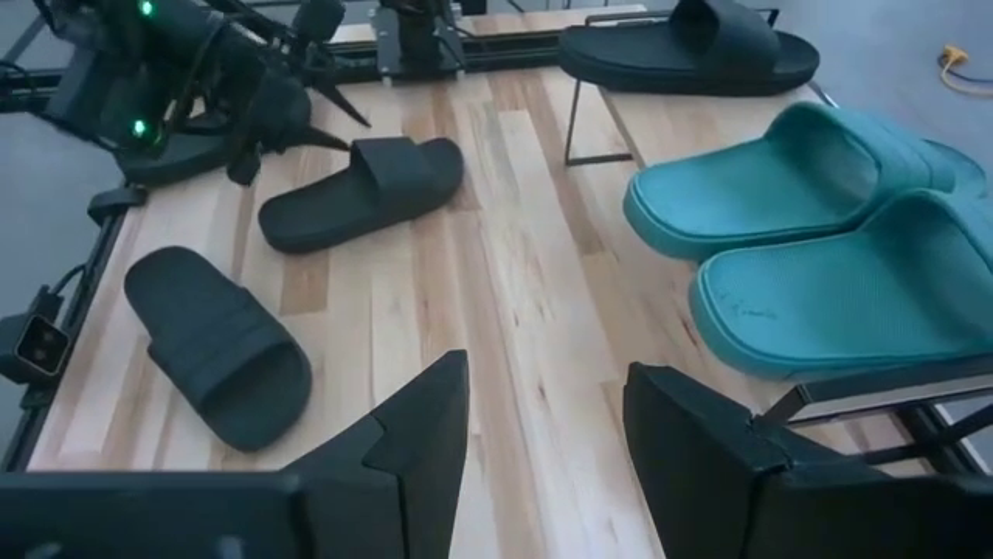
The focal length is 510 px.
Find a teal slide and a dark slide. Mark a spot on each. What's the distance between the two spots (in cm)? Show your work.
Teal slide: pixel (795, 185), depth ~ 35.7 cm
Dark slide: pixel (711, 52), depth ~ 43.4 cm
Offset across the image ~ 13.3 cm
Depth offset = 43.4 - 35.7 = 7.7 cm
Total distance = sqrt(offset across the image**2 + depth offset**2) = sqrt(13.3**2 + 7.7**2) = 15.4 cm
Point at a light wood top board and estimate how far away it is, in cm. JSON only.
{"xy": [518, 278], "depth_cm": 52.1}
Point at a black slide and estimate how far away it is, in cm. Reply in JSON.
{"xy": [225, 351], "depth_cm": 40.3}
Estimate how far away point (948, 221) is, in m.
0.285
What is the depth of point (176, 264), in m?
0.480
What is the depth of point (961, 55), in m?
2.421
